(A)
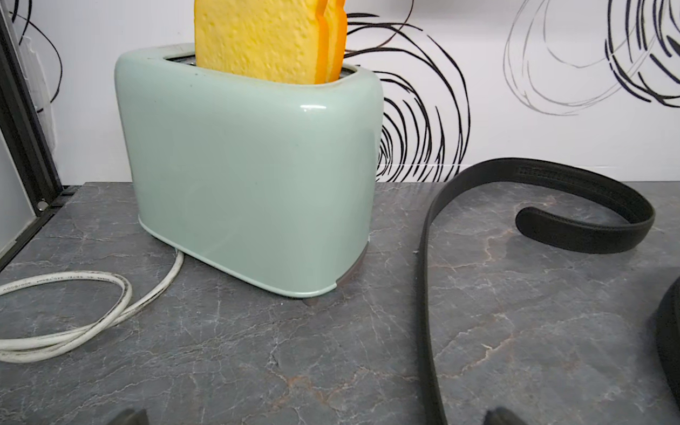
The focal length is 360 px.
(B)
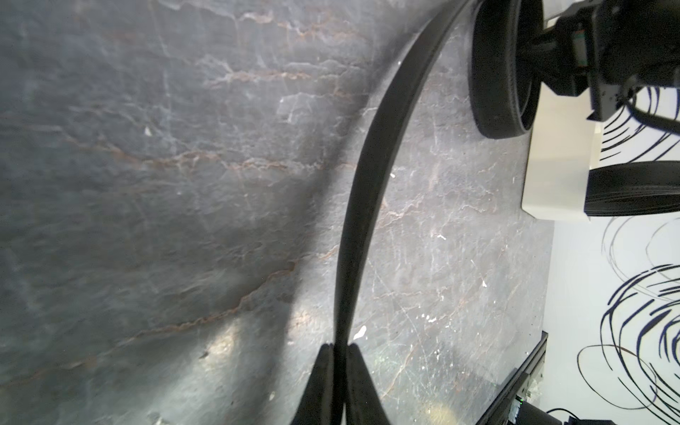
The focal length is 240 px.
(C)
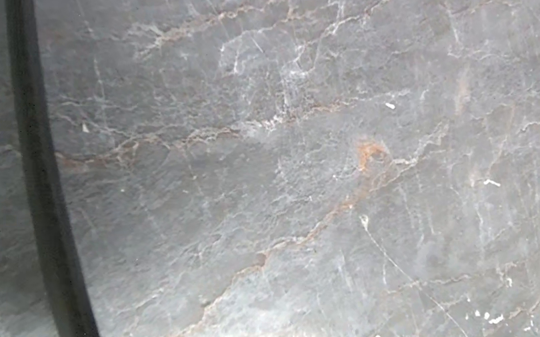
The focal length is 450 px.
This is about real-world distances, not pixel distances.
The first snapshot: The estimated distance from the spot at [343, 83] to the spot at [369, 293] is 0.165 m.
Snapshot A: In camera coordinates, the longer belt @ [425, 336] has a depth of 0.257 m.
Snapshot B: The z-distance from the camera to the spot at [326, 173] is 0.134 m.
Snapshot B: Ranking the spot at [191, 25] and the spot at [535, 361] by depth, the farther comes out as the spot at [535, 361].
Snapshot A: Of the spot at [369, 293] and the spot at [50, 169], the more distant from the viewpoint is the spot at [50, 169].
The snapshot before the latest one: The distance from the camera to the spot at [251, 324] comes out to 0.113 m.
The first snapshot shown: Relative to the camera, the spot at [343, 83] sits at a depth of 0.236 m.
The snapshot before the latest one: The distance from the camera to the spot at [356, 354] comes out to 0.082 m.
